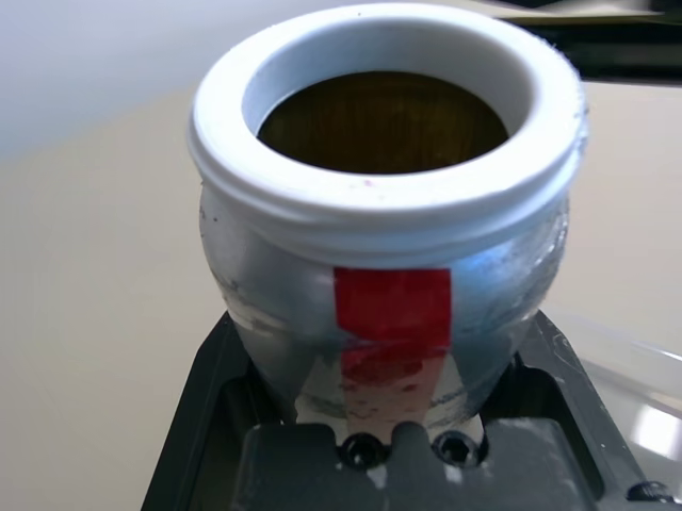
Would point (317,475) be farther from the viewpoint than point (161,427)? (yes/no)

No

distance from camera to point (601,481), in m? Reply in plain English.

The depth is 0.061 metres.

Determine the distance from point (323,55) to point (601,481). [m] Reply in plain English.

Looks like 0.081 metres.

